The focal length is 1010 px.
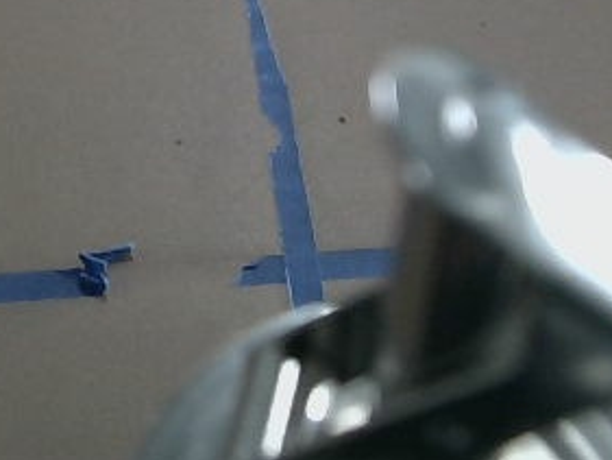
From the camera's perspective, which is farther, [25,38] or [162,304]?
[25,38]

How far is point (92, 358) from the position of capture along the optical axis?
276 mm

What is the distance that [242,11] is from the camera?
14.40 inches

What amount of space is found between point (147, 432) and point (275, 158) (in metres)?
0.104

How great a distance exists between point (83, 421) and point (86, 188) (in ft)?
0.259

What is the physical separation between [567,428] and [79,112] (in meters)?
0.191

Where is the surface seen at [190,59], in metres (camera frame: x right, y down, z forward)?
(-0.040, -0.060, 0.349)

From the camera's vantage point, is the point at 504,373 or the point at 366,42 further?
the point at 366,42

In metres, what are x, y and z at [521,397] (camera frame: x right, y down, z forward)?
(0.028, 0.021, 0.135)

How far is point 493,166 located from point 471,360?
0.027m

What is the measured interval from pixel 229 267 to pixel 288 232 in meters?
0.022

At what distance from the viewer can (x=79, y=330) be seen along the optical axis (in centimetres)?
28.0

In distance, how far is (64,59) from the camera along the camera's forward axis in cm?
34.5

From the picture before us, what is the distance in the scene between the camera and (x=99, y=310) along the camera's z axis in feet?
0.935

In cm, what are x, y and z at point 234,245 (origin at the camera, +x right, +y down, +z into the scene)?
(-2.2, 0.5, 30.2)

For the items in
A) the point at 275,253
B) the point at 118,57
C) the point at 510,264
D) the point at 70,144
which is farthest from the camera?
the point at 118,57

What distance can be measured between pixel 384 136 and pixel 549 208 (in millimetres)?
190

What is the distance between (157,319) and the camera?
0.284m

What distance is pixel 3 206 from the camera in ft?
0.998

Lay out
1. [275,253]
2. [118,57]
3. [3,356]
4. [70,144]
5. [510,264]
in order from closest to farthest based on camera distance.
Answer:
1. [510,264]
2. [3,356]
3. [275,253]
4. [70,144]
5. [118,57]

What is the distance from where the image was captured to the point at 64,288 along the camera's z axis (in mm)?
288

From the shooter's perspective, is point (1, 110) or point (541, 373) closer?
point (541, 373)

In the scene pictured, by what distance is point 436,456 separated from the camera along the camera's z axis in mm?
143
